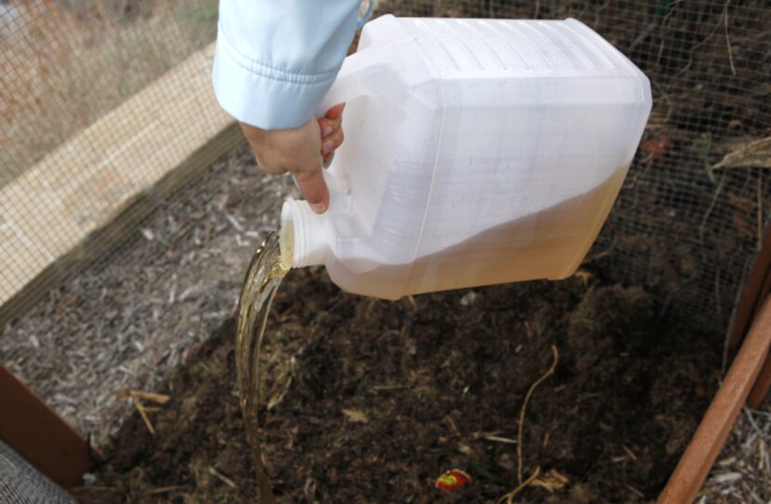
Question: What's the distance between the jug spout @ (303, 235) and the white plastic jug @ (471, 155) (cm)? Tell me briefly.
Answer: Roughly 18.1 cm.

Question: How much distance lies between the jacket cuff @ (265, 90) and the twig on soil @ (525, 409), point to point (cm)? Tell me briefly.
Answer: Somewhere around 67.0 cm.

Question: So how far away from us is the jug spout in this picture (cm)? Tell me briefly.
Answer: The jug spout sits about 103.8 cm away.

